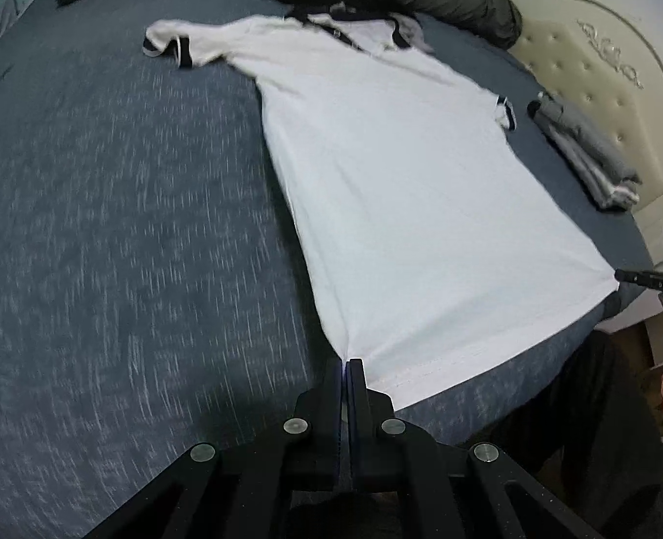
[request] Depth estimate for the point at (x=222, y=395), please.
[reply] 0.159 metres or so.
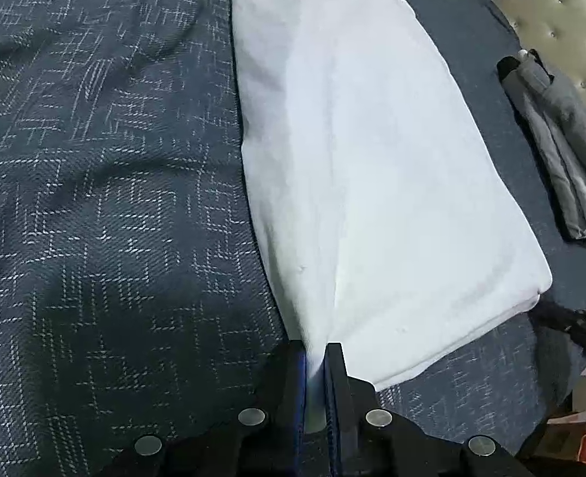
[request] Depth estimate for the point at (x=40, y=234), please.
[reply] 0.098 metres or so.
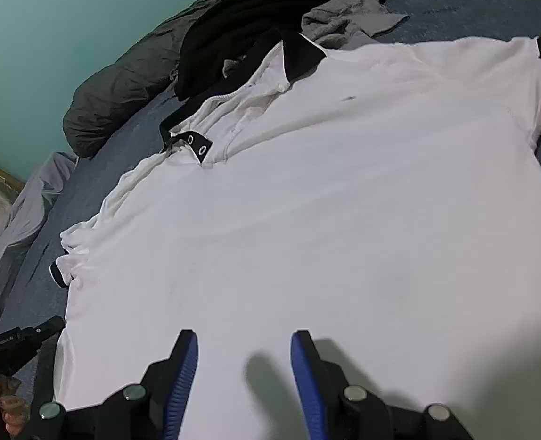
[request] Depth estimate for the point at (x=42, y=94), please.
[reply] 1.009 metres or so.
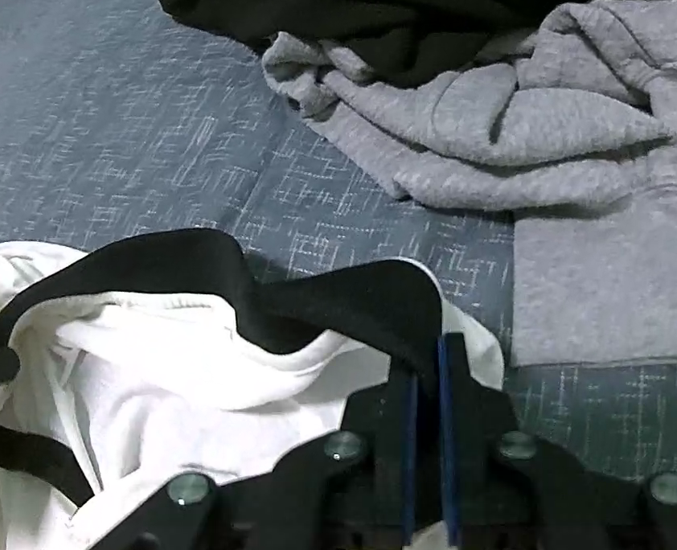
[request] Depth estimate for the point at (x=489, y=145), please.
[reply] 0.188 metres or so.
